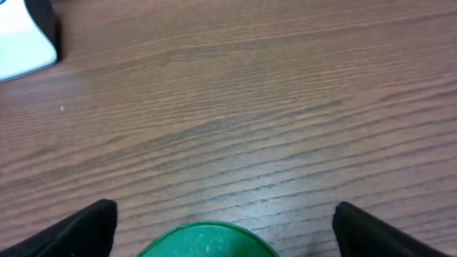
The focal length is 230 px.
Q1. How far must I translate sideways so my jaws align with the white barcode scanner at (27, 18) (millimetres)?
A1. 203 mm left to line up with the white barcode scanner at (27, 18).

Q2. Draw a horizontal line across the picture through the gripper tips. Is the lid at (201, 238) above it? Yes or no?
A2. No.

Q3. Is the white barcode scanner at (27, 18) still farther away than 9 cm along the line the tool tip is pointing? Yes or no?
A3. Yes.

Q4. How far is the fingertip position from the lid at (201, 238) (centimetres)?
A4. roughly 2.0 cm

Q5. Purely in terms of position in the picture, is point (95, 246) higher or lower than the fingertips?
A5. Point (95, 246) is lower in the picture.

